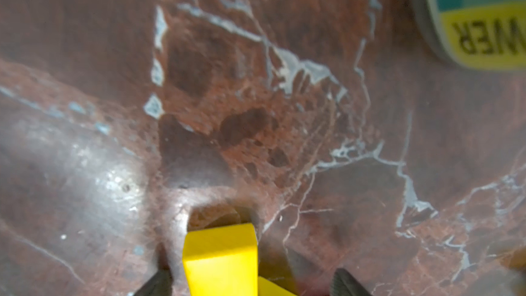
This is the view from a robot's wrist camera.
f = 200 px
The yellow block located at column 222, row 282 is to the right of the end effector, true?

No

